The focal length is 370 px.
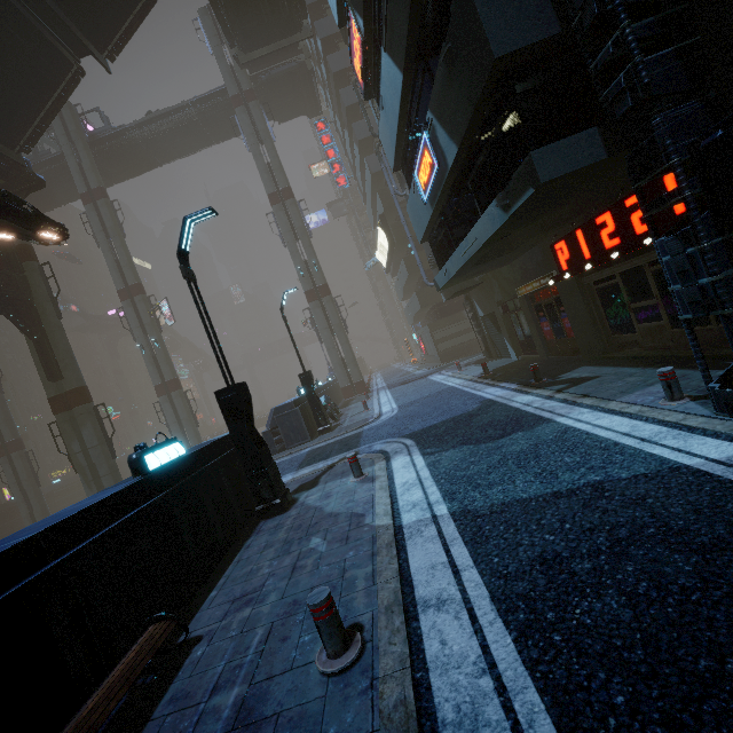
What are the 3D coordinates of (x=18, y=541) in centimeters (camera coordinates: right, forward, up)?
(-362, 381, -182)

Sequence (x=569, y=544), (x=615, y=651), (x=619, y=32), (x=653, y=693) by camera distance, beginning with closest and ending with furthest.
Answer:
1. (x=653, y=693)
2. (x=615, y=651)
3. (x=569, y=544)
4. (x=619, y=32)

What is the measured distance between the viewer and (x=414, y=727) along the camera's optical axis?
2.50 meters

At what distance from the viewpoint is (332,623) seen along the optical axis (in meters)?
3.31

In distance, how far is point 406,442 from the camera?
10.1m

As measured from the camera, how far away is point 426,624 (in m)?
3.43

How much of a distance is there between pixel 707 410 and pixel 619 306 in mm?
5458

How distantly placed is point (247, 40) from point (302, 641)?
34.1 metres

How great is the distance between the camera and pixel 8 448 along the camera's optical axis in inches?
1288

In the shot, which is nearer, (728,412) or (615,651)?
(615,651)

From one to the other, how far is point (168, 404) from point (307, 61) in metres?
32.9

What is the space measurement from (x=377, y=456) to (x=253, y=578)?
4668mm

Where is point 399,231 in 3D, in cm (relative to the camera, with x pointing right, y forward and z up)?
(275, 3088, 1134)

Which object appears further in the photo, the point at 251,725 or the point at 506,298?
the point at 506,298

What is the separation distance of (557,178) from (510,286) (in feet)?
32.7

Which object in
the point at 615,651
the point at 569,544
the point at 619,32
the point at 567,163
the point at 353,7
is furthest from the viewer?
the point at 353,7

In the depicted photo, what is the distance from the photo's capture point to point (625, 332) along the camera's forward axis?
10031 mm

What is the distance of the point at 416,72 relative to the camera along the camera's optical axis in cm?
943

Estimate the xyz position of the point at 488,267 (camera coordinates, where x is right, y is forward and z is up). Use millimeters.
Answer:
(4327, 13000, 3514)

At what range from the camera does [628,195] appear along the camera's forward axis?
751 cm

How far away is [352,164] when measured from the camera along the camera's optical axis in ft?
129

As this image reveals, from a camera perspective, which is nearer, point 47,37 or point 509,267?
point 509,267

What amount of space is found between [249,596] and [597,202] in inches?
418
